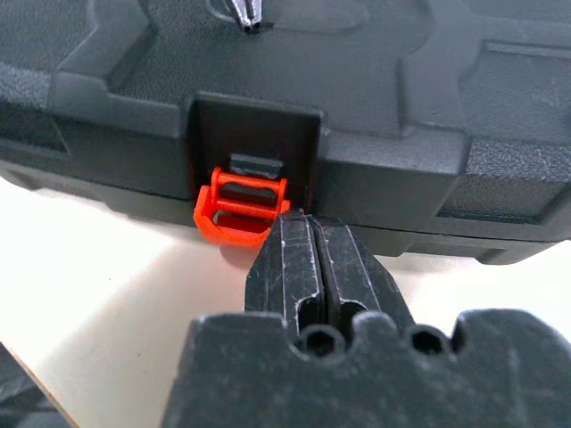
Estimate the distance from the camera to pixel x=258, y=58. Round it. Answer in a sentence. Answer: The estimated depth of pixel x=258, y=58 from the camera is 4 inches.
Compare the small orange latch seen at x=239, y=214 with pixel x=262, y=303: which one is closer to the camera? Answer in a sentence. Answer: In the comparison between the small orange latch seen at x=239, y=214 and pixel x=262, y=303, the closer to the camera is pixel x=262, y=303.
Camera-wise, pixel x=447, y=264 or pixel x=506, y=233, which is closer? Answer in a sentence. Answer: Looking at pixel x=447, y=264 and pixel x=506, y=233, the camera sits closer to pixel x=506, y=233.
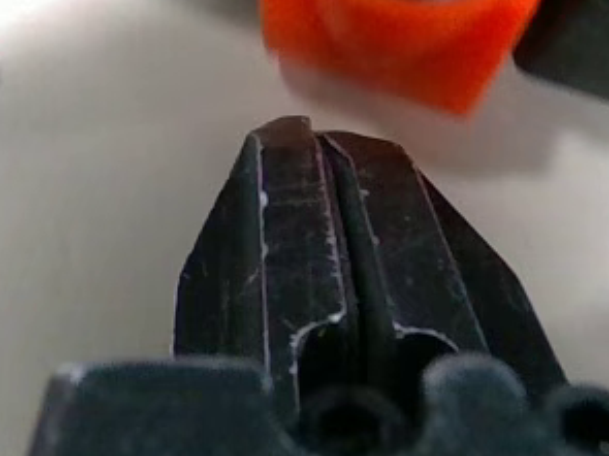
Estimate the distance from the camera to pixel x=329, y=102. Round it. Answer in a sentence. Answer: The estimated depth of pixel x=329, y=102 from the camera is 4 inches.
Compare pixel x=343, y=114 with pixel x=219, y=289: which one is closer to the camera? Answer in a sentence. Answer: In the comparison between pixel x=343, y=114 and pixel x=219, y=289, the closer to the camera is pixel x=219, y=289.
Camera-wise, pixel x=75, y=174 or pixel x=298, y=355, which is closer? Answer in a sentence. Answer: Looking at pixel x=75, y=174 and pixel x=298, y=355, the camera sits closer to pixel x=298, y=355.
